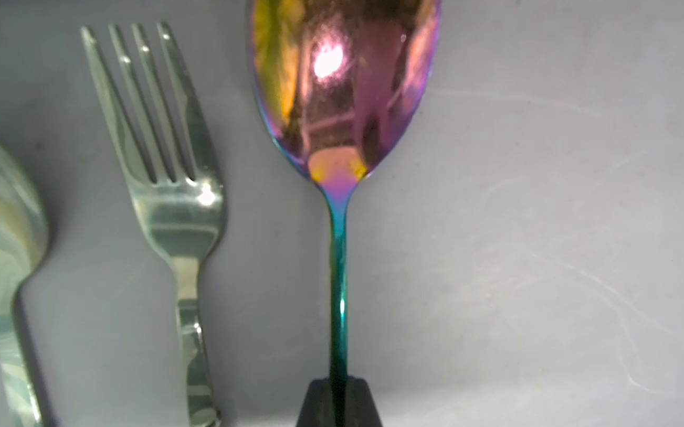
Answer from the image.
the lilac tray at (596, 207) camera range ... 9.9 centimetres
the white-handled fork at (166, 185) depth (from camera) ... 9.1 centimetres
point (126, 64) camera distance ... 8.3 centimetres
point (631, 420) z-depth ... 11.8 centimetres
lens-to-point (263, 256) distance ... 9.7 centimetres
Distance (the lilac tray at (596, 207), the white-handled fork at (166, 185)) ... 11.6 centimetres
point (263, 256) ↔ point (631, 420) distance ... 12.7 centimetres
